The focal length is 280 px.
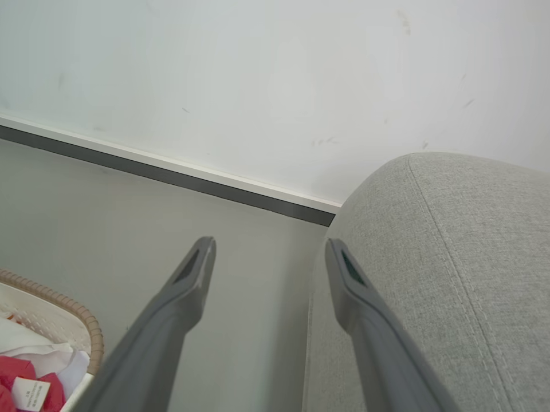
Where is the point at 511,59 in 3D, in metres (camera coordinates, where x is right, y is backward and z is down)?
(0.381, -0.451, -0.237)

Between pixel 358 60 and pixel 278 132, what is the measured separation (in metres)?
0.192

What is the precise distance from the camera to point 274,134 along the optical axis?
592mm

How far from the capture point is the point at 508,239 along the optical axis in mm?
187

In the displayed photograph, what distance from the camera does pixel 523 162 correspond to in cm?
53.6

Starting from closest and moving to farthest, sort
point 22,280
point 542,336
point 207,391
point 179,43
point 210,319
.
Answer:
1. point 542,336
2. point 22,280
3. point 207,391
4. point 210,319
5. point 179,43

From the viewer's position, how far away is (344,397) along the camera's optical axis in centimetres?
19.3

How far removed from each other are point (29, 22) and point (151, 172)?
1.179 ft

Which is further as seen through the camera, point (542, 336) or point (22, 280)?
point (22, 280)

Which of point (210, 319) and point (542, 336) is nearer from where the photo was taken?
point (542, 336)

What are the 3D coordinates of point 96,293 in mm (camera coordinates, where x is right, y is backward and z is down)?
(-294, -445, 144)

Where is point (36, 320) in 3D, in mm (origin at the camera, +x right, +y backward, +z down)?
(-282, -311, 134)

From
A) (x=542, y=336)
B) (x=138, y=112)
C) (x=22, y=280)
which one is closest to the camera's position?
(x=542, y=336)

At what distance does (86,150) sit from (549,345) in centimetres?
83.5

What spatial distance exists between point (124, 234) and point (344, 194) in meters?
0.477

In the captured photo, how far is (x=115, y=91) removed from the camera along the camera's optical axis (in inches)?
23.31

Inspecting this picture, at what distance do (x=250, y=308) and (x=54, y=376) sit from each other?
0.938ft

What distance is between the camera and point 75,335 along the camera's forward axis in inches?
11.86

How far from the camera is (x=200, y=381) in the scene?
375 mm

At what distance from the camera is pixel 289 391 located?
0.389m

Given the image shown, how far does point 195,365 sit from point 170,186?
44.0cm

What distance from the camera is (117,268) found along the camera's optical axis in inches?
19.35

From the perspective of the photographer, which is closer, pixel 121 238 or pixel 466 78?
pixel 466 78
